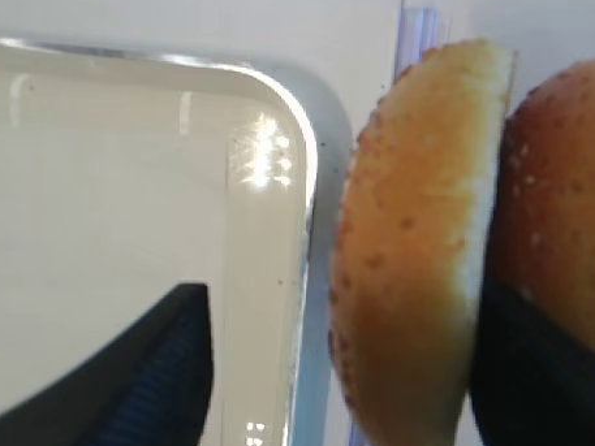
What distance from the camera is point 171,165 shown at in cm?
22.3

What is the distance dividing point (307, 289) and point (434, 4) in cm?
10.3

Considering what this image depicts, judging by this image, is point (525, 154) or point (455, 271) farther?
point (525, 154)

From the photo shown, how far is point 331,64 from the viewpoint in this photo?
0.207 m

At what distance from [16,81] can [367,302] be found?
175mm

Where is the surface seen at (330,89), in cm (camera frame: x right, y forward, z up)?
(1.1, 20.8, 4.4)

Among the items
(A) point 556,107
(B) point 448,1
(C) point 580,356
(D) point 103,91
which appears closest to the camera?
(C) point 580,356

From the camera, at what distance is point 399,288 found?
0.103 m

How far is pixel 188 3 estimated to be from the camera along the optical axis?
0.699ft

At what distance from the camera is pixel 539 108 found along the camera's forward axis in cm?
13.2

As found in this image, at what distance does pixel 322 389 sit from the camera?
0.228 m

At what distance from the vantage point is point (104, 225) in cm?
23.2

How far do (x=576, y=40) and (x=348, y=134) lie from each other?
7.7 centimetres

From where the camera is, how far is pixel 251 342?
0.229 metres

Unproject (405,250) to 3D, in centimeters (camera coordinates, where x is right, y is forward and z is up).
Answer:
(1.8, 10.2, -0.4)

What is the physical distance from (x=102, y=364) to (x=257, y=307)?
5.36 inches

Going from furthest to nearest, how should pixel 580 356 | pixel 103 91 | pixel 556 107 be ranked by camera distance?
pixel 103 91, pixel 556 107, pixel 580 356

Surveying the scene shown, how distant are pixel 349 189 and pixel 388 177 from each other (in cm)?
1.2

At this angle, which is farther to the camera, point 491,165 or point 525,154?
point 525,154

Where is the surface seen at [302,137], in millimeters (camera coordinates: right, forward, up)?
(2, 209, 28)

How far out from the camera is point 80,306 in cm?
24.1

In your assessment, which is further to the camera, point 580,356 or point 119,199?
point 119,199

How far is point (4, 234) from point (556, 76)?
0.647 ft
